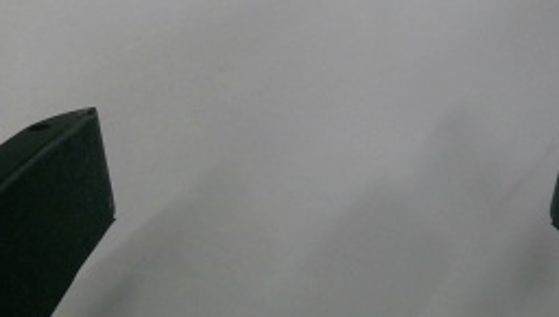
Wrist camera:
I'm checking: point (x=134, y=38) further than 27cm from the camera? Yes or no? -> no
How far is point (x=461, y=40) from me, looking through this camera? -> 14.4cm.
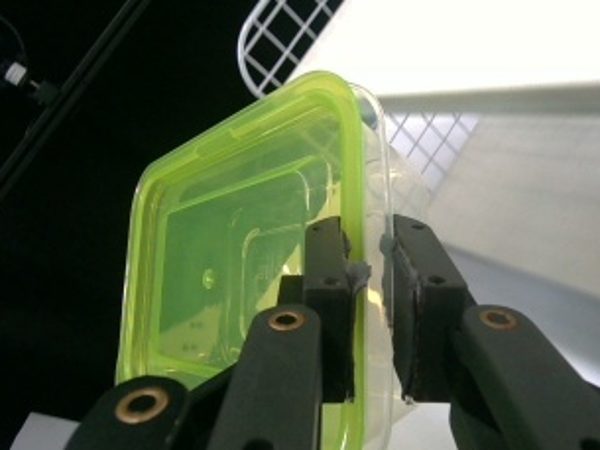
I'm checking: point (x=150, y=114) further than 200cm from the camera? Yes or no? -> no
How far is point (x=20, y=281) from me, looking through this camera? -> 108.4cm.
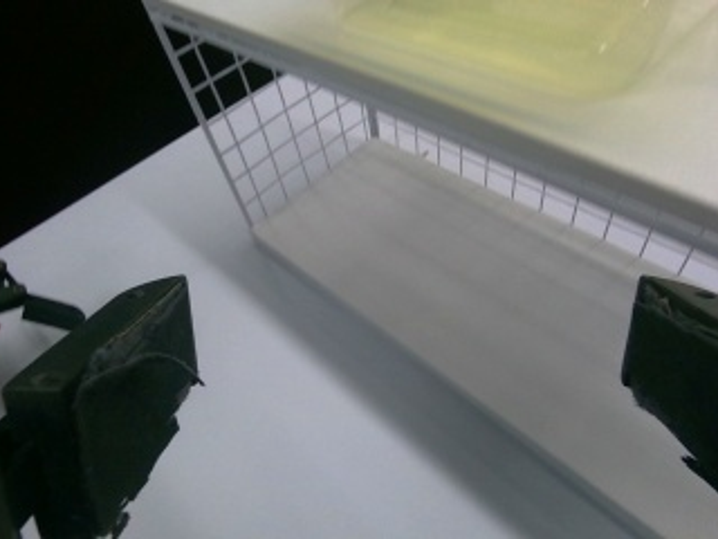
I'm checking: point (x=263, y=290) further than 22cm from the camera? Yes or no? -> yes
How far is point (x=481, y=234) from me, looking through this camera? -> 36.5cm.
